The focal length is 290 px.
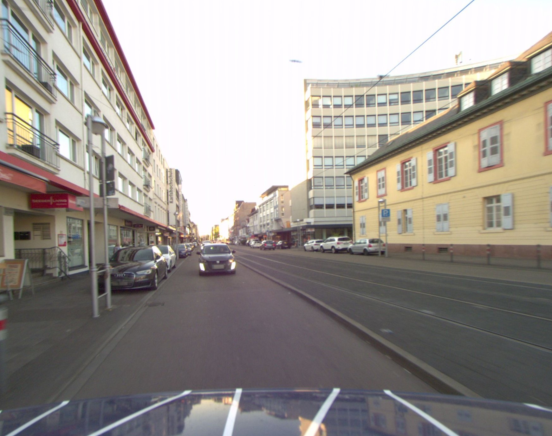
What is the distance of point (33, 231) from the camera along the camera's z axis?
10.3 metres

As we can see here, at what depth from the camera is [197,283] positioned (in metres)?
11.1

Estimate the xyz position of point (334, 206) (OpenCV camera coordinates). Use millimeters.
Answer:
(9645, -1867, 52532)

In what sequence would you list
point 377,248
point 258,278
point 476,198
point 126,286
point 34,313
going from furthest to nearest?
point 377,248
point 476,198
point 258,278
point 126,286
point 34,313

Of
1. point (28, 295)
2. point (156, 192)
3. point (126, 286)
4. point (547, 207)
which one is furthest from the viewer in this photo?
point (156, 192)

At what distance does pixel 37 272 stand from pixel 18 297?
3.58 meters

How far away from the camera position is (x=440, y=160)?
2355 cm

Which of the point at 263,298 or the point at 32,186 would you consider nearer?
the point at 32,186

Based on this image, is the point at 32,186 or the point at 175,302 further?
the point at 175,302

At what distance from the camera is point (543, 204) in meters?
16.7

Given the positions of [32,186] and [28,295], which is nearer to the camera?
[32,186]

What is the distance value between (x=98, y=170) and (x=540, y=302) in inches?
409

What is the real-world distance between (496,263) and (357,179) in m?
19.3

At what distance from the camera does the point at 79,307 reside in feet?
22.2

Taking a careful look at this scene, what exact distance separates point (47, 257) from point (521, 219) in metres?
23.4

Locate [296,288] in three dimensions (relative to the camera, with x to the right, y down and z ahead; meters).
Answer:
(0.57, 2.22, 8.96)

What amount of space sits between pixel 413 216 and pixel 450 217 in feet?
11.5

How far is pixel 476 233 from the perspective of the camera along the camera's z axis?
65.8 feet

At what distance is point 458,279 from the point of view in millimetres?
10510

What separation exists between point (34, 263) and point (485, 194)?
24.2 metres

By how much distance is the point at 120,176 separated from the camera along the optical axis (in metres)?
20.9

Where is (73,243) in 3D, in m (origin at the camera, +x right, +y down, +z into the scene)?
(-10.15, 1.26, 13.18)

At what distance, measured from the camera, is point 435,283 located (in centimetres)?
978
